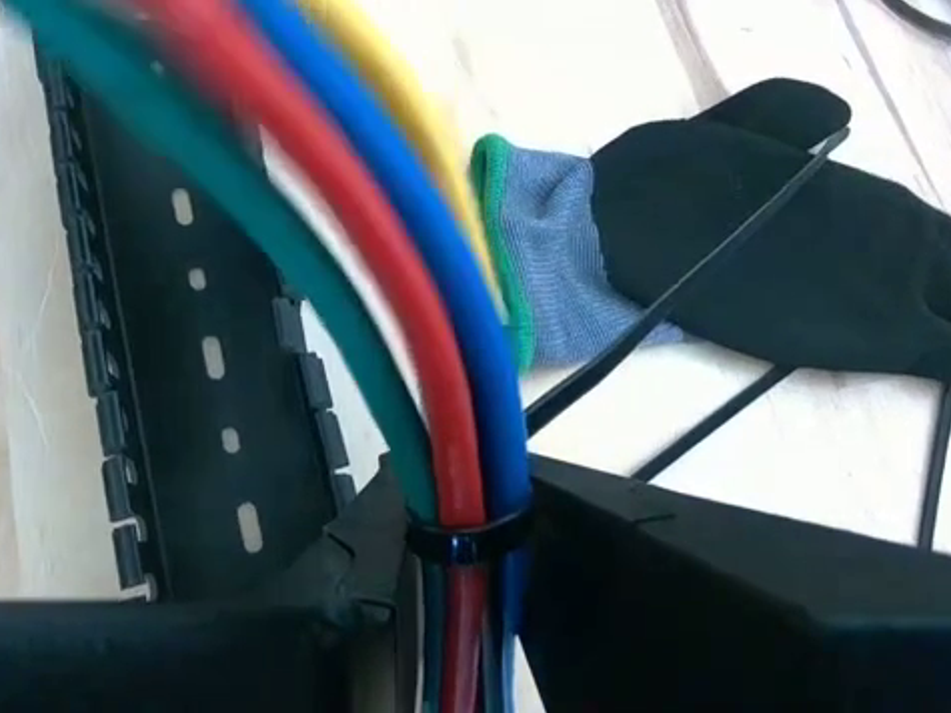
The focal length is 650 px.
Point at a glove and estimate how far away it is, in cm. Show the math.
Pixel: (571, 315)
Endpoints: (533, 151), (584, 361)
Size in pixels = sqrt((584 - 533)^2 + (361 - 151)^2) = 216 px
True size: about 7.2 cm
Depth = focal length * true size / size in pixels = 650 * 7.2 / 216 = 21.7 cm
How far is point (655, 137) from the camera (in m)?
0.218
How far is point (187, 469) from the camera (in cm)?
17.9
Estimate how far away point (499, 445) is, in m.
0.074
